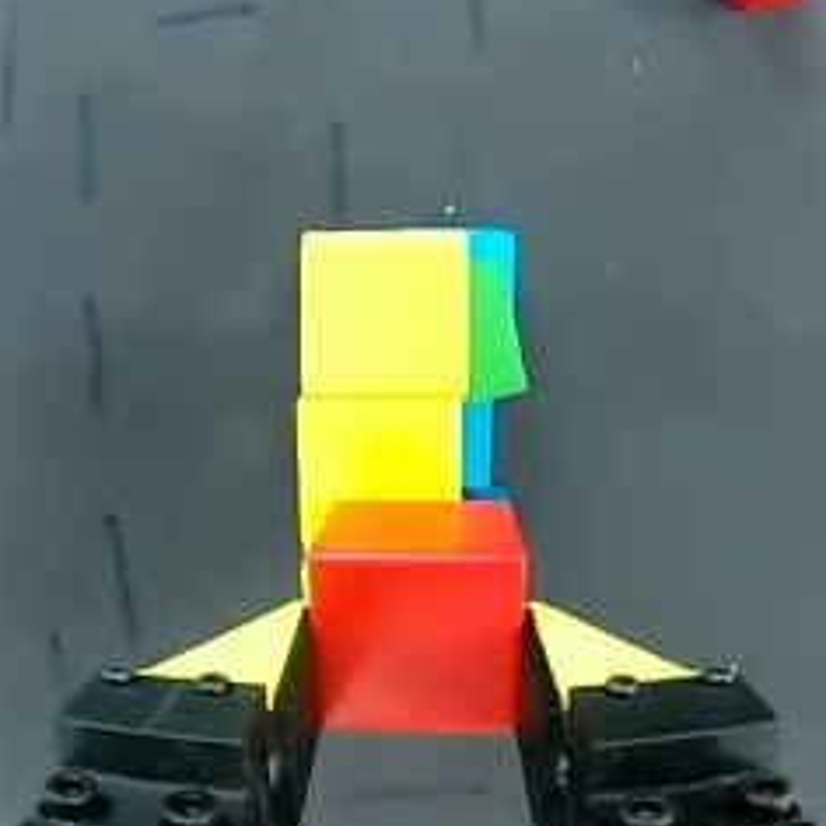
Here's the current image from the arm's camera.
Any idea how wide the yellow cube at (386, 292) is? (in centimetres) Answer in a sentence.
It measures about 3.0 centimeters.
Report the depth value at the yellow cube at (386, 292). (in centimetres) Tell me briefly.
13.3 centimeters or so.
